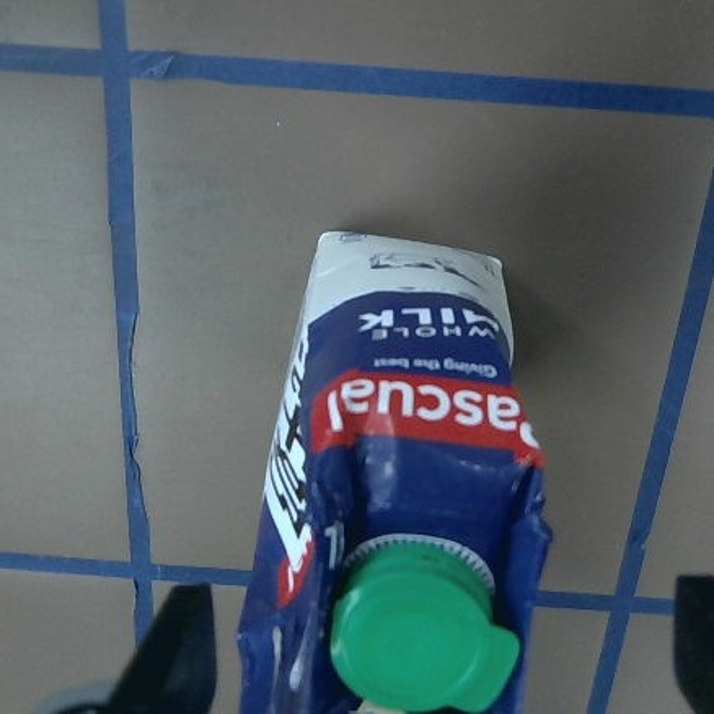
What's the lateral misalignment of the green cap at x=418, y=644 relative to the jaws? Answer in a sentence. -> The lateral offset of the green cap at x=418, y=644 from the gripper fingertips is 0.5 centimeters to the left.
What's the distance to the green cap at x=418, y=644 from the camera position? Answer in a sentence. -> The green cap at x=418, y=644 lies at roughly 13.9 centimeters from the camera.
